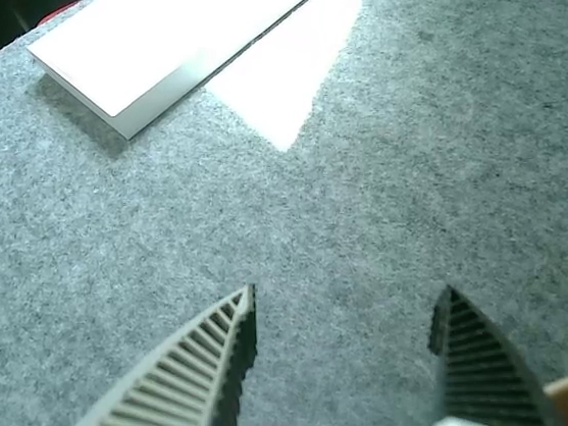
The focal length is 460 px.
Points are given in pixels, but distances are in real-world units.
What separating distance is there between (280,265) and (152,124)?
5.12 inches

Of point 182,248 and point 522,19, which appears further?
point 522,19

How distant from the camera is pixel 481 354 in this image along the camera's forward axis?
10.0 centimetres

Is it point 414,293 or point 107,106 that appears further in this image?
point 107,106

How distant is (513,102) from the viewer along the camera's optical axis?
26.5cm

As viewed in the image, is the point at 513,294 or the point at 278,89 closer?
the point at 513,294

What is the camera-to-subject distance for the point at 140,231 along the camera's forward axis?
254 mm

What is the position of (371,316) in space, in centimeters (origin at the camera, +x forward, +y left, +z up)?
(21.3, -4.1, -4.8)

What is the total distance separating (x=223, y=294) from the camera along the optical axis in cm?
22.9

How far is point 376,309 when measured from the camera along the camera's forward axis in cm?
21.5

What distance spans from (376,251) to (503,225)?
0.064 m

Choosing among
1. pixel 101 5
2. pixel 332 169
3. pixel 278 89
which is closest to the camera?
pixel 332 169

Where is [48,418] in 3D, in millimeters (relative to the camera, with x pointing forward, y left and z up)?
(208, 106, -93)

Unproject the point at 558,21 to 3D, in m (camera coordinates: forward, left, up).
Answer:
(0.293, -0.175, 0.122)

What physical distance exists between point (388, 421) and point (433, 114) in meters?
0.170

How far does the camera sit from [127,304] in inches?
9.17

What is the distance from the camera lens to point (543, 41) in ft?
0.941

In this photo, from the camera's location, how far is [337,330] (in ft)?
0.696

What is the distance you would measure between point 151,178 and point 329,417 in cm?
16.4

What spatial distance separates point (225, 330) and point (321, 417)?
104 mm

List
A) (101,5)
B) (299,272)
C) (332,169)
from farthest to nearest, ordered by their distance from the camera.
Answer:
(101,5) → (332,169) → (299,272)

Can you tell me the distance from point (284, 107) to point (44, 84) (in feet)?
0.566

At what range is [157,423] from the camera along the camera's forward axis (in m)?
0.084
